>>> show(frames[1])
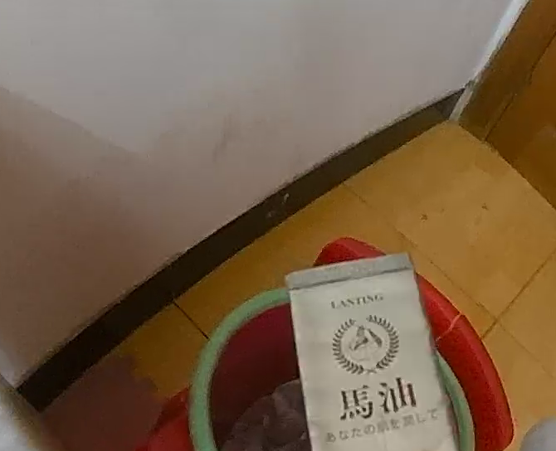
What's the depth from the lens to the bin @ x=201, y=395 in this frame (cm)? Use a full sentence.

The camera depth at the bin @ x=201, y=395 is 39.3 cm.

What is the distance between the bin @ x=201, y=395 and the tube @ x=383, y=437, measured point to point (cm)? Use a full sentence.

The straight-line distance between the bin @ x=201, y=395 and the tube @ x=383, y=437 is 30.9 cm.

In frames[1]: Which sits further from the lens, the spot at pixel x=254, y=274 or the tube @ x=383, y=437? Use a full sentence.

Comparing the spot at pixel x=254, y=274 and the tube @ x=383, y=437, the more distant object is the spot at pixel x=254, y=274.

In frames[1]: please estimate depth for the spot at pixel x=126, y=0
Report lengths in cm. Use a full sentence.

In camera coordinates, the spot at pixel x=126, y=0 has a depth of 48.3 cm.

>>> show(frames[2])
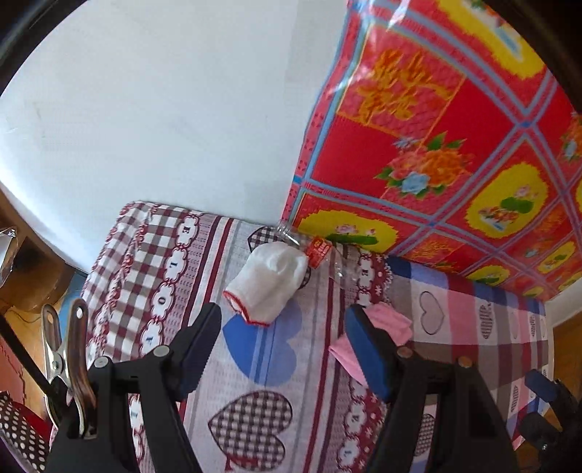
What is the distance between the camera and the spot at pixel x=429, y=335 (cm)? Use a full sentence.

The camera depth at the spot at pixel x=429, y=335 is 20.4 cm.

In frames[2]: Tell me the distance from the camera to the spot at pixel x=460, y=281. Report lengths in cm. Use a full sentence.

The spot at pixel x=460, y=281 lies at roughly 25.2 cm from the camera.

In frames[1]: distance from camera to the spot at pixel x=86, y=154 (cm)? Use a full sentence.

The estimated depth of the spot at pixel x=86, y=154 from the camera is 60.0 cm.

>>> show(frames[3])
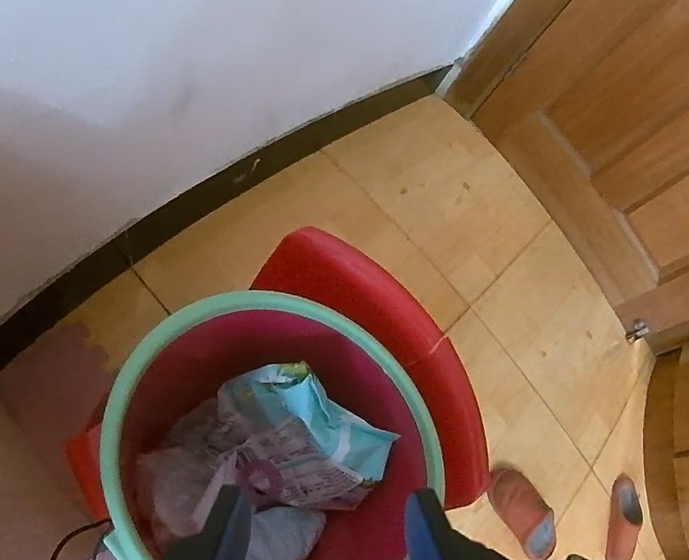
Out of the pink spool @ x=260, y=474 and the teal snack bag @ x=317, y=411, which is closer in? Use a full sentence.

From the camera's viewpoint, the closer of the pink spool @ x=260, y=474 and the teal snack bag @ x=317, y=411 is the teal snack bag.

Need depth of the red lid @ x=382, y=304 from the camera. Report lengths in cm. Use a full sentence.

Along the camera's viewing axis, the red lid @ x=382, y=304 is 39.6 cm out.

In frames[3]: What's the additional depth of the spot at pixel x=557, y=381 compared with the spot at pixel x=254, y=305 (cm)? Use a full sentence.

Taking the spot at pixel x=254, y=305 as the reference, the spot at pixel x=557, y=381 is farther away by 70.2 cm.

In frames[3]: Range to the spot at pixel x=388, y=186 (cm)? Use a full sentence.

The z-distance from the camera to the spot at pixel x=388, y=186 is 108.3 cm.

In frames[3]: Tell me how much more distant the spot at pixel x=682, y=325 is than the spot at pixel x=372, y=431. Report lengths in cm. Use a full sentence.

The additional distance from the camera to the spot at pixel x=682, y=325, beyond the spot at pixel x=372, y=431, is 68.9 cm.

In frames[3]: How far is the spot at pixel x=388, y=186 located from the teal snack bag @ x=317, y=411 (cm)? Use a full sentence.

The teal snack bag @ x=317, y=411 lies at a distance from the spot at pixel x=388, y=186 of about 80.5 cm.

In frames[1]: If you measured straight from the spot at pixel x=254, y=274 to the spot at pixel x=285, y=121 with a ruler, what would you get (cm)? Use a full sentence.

Between the spot at pixel x=254, y=274 and the spot at pixel x=285, y=121, the distance is 34.2 cm.

